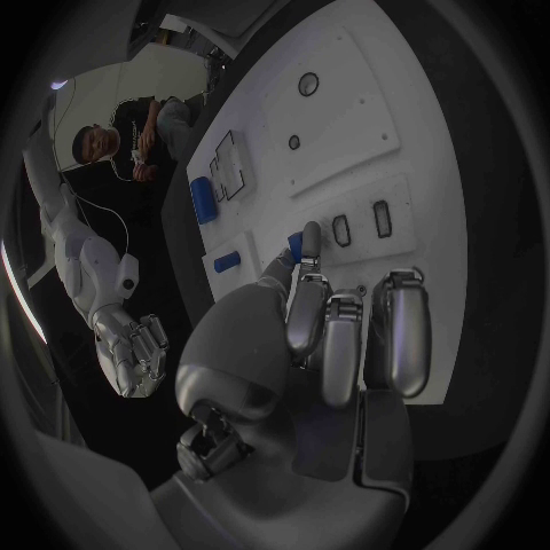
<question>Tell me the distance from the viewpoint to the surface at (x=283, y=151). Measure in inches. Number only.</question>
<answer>5.5</answer>
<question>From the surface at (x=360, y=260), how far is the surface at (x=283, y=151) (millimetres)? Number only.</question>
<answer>116</answer>
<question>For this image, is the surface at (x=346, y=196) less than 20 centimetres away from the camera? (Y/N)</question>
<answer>Y</answer>
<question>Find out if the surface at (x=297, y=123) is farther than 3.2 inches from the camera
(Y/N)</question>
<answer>Y</answer>
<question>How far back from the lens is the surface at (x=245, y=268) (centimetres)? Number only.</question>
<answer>21.3</answer>
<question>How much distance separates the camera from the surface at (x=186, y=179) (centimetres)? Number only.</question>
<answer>29.6</answer>
